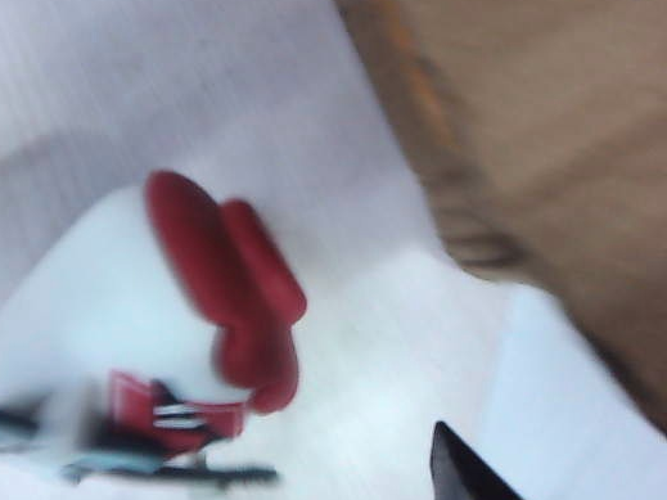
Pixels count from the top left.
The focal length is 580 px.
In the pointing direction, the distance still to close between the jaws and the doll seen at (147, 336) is 2.3 centimetres.
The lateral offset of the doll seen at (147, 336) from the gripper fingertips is 1.5 centimetres left.
